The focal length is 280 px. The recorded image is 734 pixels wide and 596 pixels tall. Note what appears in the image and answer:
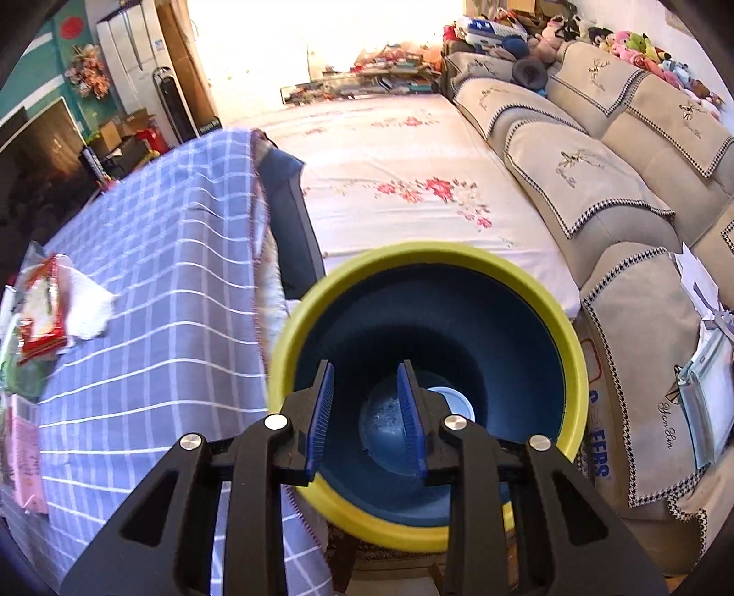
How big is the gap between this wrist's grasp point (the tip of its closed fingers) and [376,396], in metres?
0.234

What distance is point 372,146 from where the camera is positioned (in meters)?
1.246

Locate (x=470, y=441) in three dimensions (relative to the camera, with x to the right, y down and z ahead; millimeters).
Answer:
(29, 39, 66)

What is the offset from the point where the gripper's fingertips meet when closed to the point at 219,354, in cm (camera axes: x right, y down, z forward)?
(-10.1, 0.1, 4.5)

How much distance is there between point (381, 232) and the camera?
2.935 feet

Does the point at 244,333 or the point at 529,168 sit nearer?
the point at 244,333

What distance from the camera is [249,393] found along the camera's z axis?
0.605 ft

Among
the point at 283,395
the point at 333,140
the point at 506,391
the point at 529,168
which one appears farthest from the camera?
the point at 333,140

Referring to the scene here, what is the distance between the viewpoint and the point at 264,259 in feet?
0.877

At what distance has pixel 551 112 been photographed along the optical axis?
3.049 ft

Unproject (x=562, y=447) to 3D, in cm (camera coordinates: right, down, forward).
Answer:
(13.4, 10.0, 13.7)

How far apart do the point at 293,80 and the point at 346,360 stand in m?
2.594

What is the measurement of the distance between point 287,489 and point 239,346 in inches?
4.36

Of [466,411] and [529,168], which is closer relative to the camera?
[466,411]

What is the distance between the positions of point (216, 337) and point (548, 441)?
197 mm

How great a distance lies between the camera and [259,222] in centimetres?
27.1

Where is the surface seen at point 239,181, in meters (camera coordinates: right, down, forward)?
(-0.136, -0.129, 0.266)

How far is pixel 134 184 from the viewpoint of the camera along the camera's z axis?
9.99 inches

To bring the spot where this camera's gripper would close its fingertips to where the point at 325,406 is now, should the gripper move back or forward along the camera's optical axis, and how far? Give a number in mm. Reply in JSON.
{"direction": "back", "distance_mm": 36}

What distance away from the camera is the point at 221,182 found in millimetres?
261

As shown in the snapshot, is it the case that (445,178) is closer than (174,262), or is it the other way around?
(174,262)

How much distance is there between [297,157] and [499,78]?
1.347m

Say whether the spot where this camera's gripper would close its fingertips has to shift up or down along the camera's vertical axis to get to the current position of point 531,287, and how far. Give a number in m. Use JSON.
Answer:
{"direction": "up", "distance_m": 0.047}

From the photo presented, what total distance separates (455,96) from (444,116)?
0.760ft

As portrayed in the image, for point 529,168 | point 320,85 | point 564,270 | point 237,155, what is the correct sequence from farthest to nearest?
point 320,85 > point 529,168 > point 564,270 > point 237,155

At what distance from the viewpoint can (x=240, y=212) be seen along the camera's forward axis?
0.260 m

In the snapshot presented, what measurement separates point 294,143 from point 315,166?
0.364m
